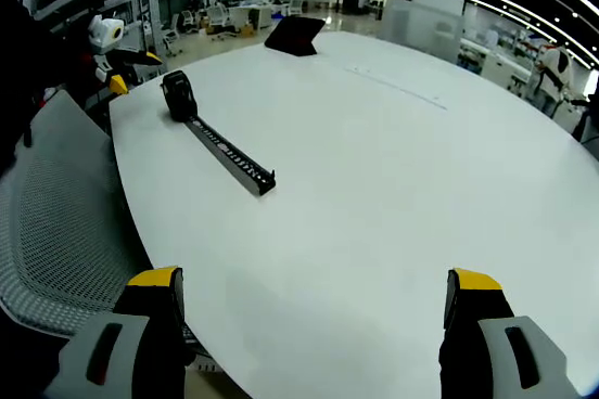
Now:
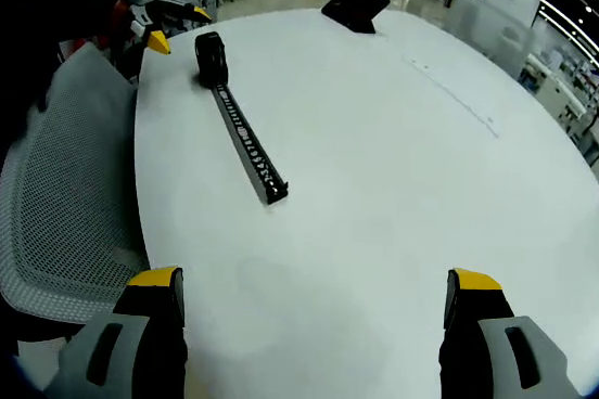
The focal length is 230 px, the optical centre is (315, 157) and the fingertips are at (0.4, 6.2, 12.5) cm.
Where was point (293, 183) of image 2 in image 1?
[277, 176]
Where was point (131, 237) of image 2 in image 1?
[127, 255]
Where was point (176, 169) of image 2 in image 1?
[165, 186]
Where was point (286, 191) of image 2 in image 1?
[274, 180]
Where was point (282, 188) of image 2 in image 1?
[270, 178]
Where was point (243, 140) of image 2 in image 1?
[225, 152]
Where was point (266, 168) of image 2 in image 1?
[251, 167]
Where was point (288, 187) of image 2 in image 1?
[274, 176]
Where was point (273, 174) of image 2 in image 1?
[259, 169]
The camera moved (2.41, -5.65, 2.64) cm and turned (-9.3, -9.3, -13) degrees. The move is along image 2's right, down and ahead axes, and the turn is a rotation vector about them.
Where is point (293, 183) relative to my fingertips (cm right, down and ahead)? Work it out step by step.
In image 1: (277, 176)
Lens distortion: small
Corrected for the turn = (277, 176) rotated by (9.3, 9.3, 13) degrees = (315, 134)
Disparity in y = 134 - 183 = -49 px
Pixels from centre = 134 - 157 = -23 px
Depth = (focal length * move down - pixels from centre * move ahead) / disparity = (230 * (-5.65) - (-23) * 2.64) / (-49) = (-1299.5 - (-60.72)) / (-49) = -1238.78 / (-49) = 25.3 cm
Right of the camera = (x - centre x) * depth / focal length = (293 - 315) * 25.3 / 230 = -2.4 cm
Down from the camera = (y - centre y) * depth / focal length = (183 - 157) * 25.3 / 230 = 2.9 cm
Offset = (right, down, depth) - fingertips = (-2.4, 2.9, 25.3) - (0.4, 6.2, 12.5) = (-2.8, -3.3, 12.8) cm
Would closing now pinch that exact spot? no
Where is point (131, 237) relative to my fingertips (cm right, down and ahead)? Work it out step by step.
In image 1: (127, 255)
Lens distortion: too large to triangulate
Depth ~ 18.2 cm
Right of the camera ~ -20.2 cm
Down from the camera ~ 8.9 cm
Offset = (right, down, depth) - fingertips = (-20.2, 8.9, 18.2) - (0.4, 6.2, 12.5) = (-20.6, 2.7, 5.7) cm
Would closing now pinch that exact spot? no
